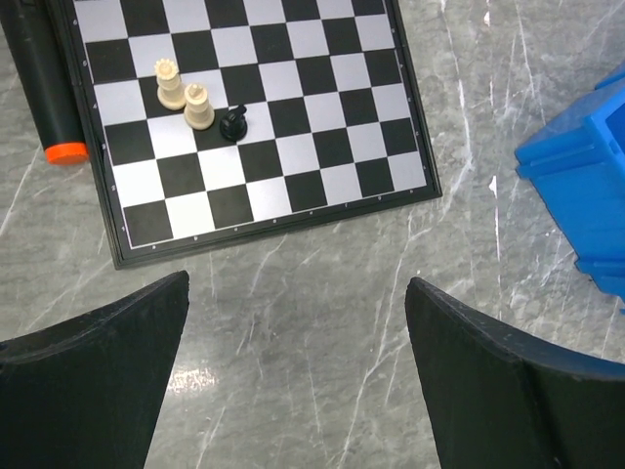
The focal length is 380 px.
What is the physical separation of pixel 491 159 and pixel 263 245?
10.92 inches

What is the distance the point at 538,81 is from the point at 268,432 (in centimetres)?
49.6

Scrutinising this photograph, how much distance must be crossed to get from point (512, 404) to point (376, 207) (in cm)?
31.5

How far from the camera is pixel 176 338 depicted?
13.6cm

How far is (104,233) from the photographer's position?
0.337 m

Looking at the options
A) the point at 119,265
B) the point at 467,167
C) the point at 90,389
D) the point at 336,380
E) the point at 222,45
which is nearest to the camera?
the point at 90,389

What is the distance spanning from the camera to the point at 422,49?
1.374 ft

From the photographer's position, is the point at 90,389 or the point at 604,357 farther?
the point at 604,357

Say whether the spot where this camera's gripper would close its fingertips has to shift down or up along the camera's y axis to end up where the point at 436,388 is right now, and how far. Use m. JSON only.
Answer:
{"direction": "down", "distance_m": 0.027}

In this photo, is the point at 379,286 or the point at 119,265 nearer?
the point at 119,265

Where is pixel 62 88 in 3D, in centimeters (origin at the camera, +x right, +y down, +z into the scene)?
(-20.3, -12.2, 30.9)

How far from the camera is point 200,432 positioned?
34.9cm

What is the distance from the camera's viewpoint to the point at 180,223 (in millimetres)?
333

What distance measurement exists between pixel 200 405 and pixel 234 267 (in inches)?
5.16

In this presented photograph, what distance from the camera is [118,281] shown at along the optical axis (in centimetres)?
33.8

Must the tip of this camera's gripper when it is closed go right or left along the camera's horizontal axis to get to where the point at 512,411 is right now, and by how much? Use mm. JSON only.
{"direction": "right", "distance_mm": 43}

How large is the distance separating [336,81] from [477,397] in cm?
34.3

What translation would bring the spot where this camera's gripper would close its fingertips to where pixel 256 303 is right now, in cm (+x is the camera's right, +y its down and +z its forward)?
(-4.6, 4.6, 21.6)

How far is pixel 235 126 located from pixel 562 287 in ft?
1.351

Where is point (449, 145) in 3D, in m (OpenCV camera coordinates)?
(0.153, -0.102, 0.422)

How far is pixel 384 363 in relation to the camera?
0.393m

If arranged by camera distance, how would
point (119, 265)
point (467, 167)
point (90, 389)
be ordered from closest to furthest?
point (90, 389) < point (119, 265) < point (467, 167)

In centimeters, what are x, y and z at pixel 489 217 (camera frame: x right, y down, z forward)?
(20.1, -2.2, 42.9)

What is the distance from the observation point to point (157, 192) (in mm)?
329

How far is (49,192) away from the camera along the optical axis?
32.9cm

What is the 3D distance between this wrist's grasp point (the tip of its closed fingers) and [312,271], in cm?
23.1

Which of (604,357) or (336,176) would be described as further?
(604,357)
